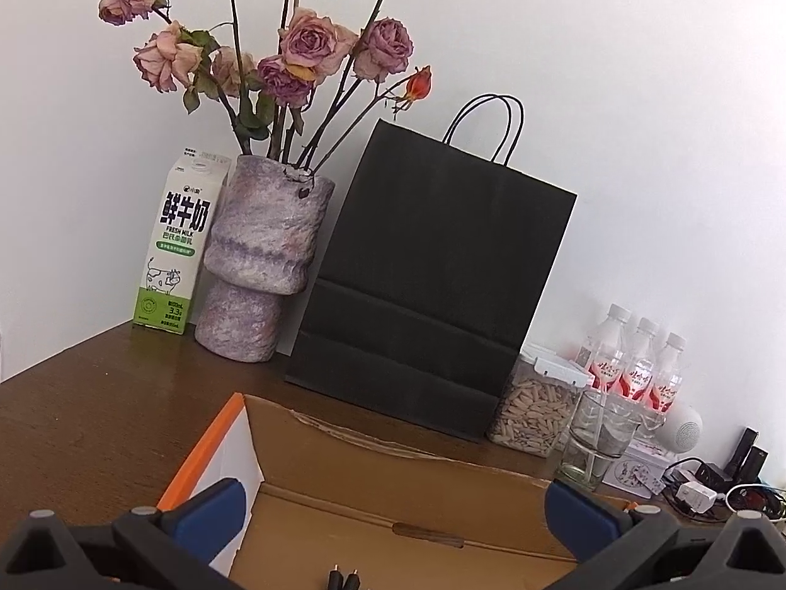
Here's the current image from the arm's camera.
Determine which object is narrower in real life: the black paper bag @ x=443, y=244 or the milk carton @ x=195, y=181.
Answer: The milk carton
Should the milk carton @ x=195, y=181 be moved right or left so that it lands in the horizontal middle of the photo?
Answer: Right
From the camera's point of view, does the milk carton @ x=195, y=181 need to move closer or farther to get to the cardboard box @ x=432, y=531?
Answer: Closer
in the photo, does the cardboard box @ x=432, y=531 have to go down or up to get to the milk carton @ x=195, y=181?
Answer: Up
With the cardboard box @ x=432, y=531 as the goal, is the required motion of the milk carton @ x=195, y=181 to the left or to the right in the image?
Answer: Right
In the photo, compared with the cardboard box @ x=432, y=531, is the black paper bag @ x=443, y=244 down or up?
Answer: Up
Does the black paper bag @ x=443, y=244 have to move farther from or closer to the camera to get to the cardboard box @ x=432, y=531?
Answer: Closer
